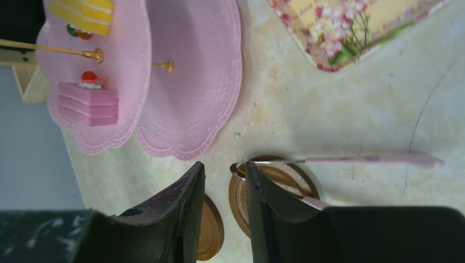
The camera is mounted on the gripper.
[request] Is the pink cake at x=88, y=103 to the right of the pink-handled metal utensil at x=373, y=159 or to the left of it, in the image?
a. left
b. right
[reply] a
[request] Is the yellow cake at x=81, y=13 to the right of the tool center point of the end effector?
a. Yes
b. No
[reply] b
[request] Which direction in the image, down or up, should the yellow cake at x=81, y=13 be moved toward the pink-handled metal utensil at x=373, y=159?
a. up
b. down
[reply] b
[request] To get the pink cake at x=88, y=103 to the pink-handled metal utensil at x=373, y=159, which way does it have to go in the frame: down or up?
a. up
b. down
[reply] b
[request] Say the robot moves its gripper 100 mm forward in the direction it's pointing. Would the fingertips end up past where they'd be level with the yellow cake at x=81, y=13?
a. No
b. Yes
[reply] a
